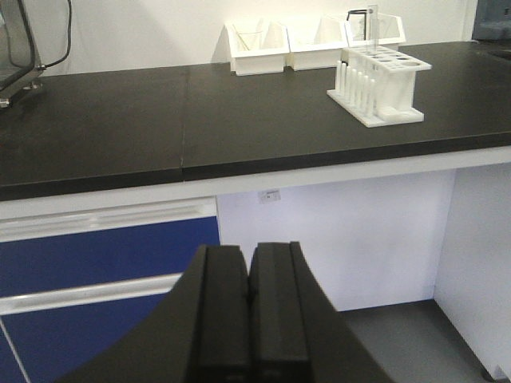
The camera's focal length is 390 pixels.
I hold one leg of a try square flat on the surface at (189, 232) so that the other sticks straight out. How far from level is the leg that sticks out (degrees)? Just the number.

1

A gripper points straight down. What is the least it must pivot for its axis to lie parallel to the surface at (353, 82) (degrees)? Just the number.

3

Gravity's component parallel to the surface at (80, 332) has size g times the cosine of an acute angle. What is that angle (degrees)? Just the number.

2

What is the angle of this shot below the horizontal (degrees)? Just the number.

30

